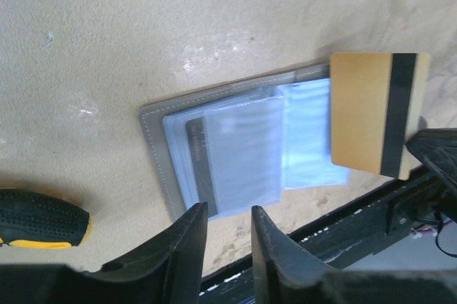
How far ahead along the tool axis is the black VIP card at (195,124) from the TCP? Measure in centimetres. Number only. 4.8
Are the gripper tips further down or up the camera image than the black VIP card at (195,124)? down
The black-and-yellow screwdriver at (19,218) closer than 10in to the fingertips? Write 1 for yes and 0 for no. 1
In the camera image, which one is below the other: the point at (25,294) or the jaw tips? the point at (25,294)
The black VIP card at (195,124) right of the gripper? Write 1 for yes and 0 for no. 0
